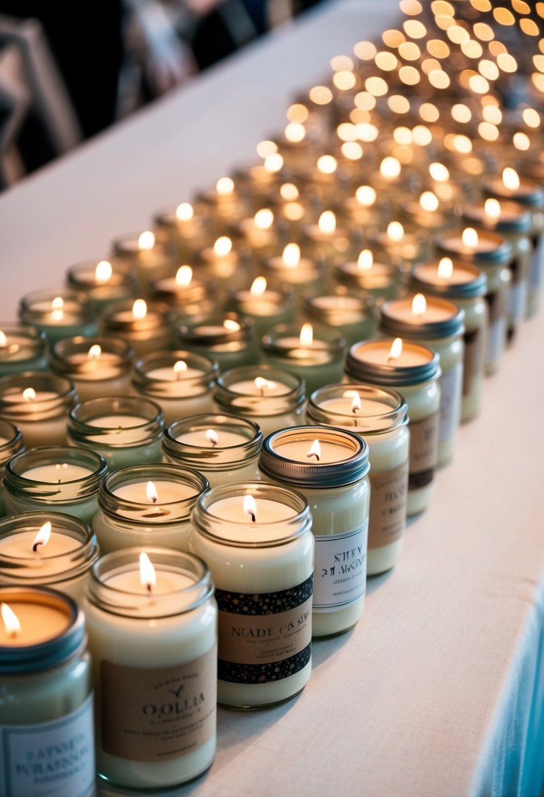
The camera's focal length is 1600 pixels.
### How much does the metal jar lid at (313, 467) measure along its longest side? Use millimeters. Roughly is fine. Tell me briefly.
About 65 millimeters.

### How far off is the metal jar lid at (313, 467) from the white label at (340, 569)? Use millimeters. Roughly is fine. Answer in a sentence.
It's about 73 millimeters.

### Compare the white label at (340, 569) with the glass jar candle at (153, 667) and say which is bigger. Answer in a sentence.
my pick is the glass jar candle

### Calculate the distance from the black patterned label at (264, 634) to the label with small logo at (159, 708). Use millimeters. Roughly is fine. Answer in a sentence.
They're about 91 millimeters apart.

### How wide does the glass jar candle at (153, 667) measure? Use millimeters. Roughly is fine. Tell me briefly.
About 65 millimeters.

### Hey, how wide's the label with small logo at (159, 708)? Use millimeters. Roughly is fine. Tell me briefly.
Close to 64 millimeters.

